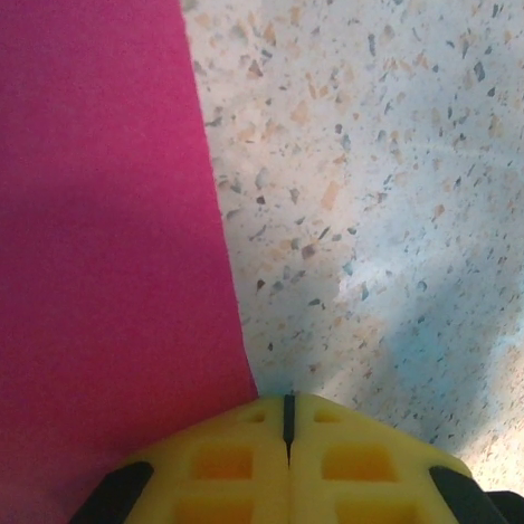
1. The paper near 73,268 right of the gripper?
Nope.
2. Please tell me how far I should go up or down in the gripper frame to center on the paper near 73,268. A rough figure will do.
In the gripper frame, the vertical correction needed to align with the paper near 73,268 is 44 millimeters up.
